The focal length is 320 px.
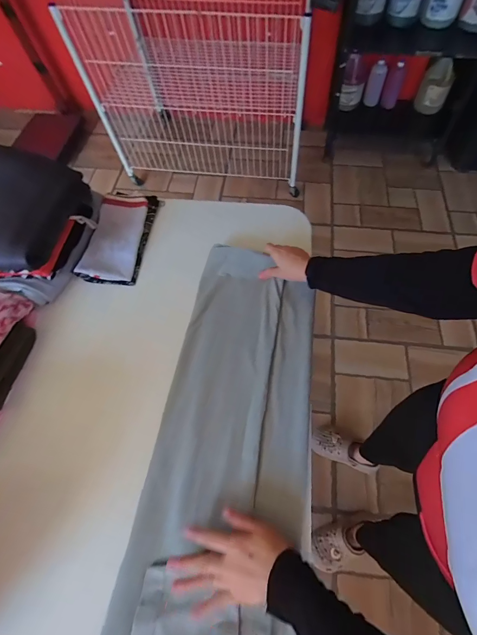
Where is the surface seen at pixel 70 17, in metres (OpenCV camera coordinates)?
(-0.564, -1.027, 1.023)

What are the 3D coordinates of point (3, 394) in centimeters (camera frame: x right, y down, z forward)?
(-37.1, 11.5, 56.4)

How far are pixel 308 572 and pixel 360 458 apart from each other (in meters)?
0.774

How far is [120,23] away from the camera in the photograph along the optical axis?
39.94 inches

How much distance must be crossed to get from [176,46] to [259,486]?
1497 mm

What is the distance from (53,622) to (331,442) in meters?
0.824

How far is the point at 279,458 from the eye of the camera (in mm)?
530

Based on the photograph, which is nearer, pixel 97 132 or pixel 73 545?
pixel 73 545

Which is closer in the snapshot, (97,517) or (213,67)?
(97,517)

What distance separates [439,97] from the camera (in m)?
1.519

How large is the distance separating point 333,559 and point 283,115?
5.255 feet

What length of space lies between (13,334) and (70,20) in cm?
116.1

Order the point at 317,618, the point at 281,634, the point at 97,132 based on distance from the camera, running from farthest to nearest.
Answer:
the point at 97,132 > the point at 281,634 > the point at 317,618

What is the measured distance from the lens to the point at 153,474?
50.3 cm

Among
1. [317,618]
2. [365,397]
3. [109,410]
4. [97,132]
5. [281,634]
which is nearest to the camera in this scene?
[317,618]

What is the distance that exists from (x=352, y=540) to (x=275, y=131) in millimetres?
1830

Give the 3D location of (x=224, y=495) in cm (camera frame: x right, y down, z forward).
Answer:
(-1.6, 25.7, 50.8)

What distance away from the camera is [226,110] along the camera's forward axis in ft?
4.151

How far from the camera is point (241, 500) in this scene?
507 millimetres

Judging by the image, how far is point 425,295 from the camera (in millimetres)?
442

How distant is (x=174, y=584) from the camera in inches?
16.85

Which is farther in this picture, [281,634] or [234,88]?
[234,88]

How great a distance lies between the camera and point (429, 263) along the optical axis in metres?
0.418
